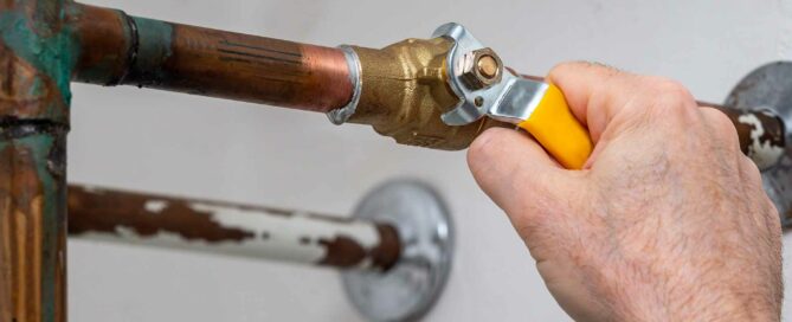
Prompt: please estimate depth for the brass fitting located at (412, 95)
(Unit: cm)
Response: Depth: 61.2 centimetres.

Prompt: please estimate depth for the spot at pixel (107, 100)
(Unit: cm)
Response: Depth: 105.1 centimetres.

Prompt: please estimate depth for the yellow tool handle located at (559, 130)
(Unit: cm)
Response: Depth: 62.8 centimetres.

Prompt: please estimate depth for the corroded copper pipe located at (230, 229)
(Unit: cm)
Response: Depth: 83.4 centimetres.

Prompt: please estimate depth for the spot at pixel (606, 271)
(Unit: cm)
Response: Depth: 58.4 centimetres.

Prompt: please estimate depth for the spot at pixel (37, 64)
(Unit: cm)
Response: Depth: 52.7 centimetres.

